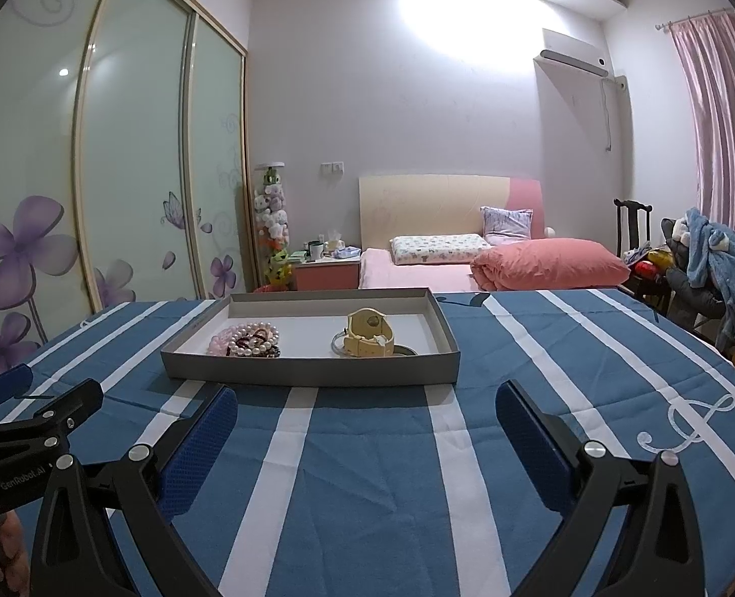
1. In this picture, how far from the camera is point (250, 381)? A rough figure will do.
0.3 m
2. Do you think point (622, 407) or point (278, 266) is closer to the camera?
point (622, 407)
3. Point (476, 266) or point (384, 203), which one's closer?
point (476, 266)
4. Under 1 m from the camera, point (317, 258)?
no
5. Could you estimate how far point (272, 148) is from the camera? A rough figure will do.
2.1 m
